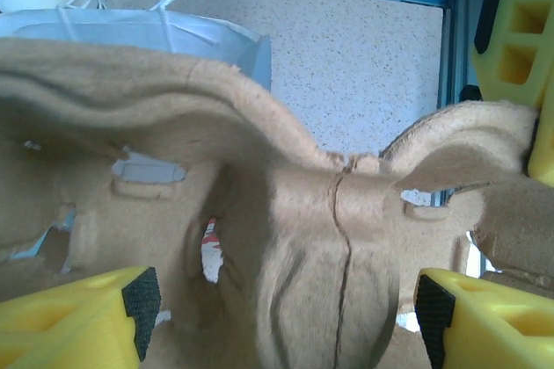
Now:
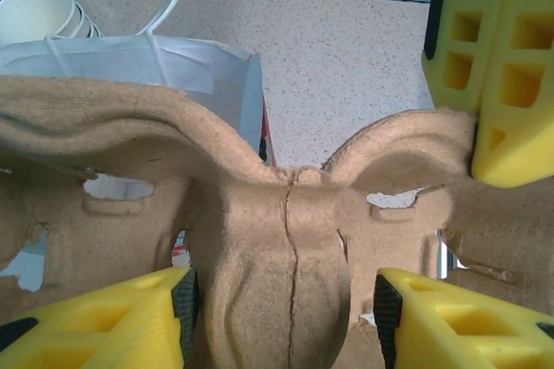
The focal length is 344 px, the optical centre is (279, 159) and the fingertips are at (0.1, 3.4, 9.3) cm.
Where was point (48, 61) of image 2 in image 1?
[59, 30]
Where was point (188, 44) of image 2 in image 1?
[200, 22]
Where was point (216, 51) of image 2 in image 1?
[227, 31]
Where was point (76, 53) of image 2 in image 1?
[87, 23]
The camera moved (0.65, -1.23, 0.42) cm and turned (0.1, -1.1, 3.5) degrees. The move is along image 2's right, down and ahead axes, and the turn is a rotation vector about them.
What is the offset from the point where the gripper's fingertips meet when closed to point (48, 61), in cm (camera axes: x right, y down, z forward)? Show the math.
Match in image 1: (59, 30)
Lens distortion: small
With the camera's turn undone = (59, 30) rotated by (-0.1, 1.1, -3.5) degrees = (61, 46)
Shift in y = 46 - 61 = -15 px
Pixels from centre = 46 - 159 = -113 px
Depth = (focal length · move down - pixels from centre · move ahead) / shift = (344 · (-1.23) - (-113) · 0.42) / (-15) = (-423.12 - (-47.46)) / (-15) = -375.66 / (-15) = 25.0 cm
Right of the camera ≈ -17.0 cm
Down from the camera ≈ -7.3 cm
Offset = (right, down, depth) - fingertips = (-17.0, -7.3, 25.0) - (0.1, 3.4, 9.3) = (-17.1, -10.7, 15.7) cm
Between the fingers? no
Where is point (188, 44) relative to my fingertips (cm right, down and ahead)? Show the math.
Match in image 1: (200, 22)
Lens distortion: small
With the camera's turn undone = (200, 22) rotated by (-0.1, 1.1, -3.5) degrees = (199, 28)
Shift in y = 28 - 44 = -16 px
Pixels from centre = 28 - 159 = -131 px
Depth = (focal length · move down - pixels from centre · move ahead) / shift = (344 · (-1.23) - (-131) · 0.42) / (-16) = (-423.12 - (-55.02)) / (-16) = -368.1 / (-16) = 23.0 cm
Right of the camera = (x - centre x) · depth / focal length = (188 - 279) · 23.0 / 344 = -6.1 cm
Down from the camera = (y - centre y) · depth / focal length = (44 - 159) · 23.0 / 344 = -7.7 cm
Offset = (right, down, depth) - fingertips = (-6.1, -7.7, 23.0) - (0.1, 3.4, 9.3) = (-6.2, -11.1, 13.7) cm
Between the fingers? no
